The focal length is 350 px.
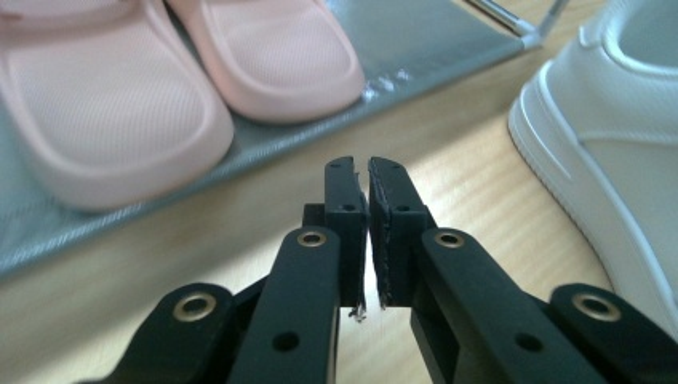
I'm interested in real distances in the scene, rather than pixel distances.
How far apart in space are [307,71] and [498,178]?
129mm

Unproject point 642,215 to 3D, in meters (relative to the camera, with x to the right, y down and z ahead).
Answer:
(0.135, 0.010, 0.153)

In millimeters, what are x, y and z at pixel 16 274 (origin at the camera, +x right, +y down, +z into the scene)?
(-135, 34, 144)

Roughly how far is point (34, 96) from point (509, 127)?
0.861ft

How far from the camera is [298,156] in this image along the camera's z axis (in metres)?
0.199

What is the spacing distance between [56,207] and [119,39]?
96 mm

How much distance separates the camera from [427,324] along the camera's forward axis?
0.075 metres

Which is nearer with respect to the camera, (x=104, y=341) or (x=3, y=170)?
(x=104, y=341)

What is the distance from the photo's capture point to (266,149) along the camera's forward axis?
0.194 meters

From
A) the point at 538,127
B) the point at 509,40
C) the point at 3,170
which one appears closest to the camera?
the point at 3,170

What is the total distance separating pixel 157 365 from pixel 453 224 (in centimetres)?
16.3

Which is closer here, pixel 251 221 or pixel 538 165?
pixel 251 221

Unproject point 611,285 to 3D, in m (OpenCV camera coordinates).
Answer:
(0.140, 0.048, 0.177)

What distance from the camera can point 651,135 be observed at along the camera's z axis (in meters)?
0.144

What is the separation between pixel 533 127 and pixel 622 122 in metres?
0.054

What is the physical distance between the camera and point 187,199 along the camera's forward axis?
17.4 cm

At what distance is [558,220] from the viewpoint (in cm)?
19.6

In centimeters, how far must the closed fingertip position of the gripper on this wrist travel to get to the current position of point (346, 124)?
11.4

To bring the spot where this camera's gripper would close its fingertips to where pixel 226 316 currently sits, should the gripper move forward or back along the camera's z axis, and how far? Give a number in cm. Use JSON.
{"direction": "back", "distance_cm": 5.1}

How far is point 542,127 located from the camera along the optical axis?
20.1 cm

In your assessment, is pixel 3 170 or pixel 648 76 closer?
pixel 648 76

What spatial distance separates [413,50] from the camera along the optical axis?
10.66 inches

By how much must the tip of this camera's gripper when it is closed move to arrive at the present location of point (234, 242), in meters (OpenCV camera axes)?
(-0.054, 0.028, 0.057)

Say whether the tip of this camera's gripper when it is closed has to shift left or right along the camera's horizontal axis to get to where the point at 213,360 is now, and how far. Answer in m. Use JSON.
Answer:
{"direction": "left", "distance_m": 0.023}

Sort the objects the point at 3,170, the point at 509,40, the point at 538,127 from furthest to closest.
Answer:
the point at 509,40
the point at 538,127
the point at 3,170

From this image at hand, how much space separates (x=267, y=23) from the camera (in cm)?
21.5
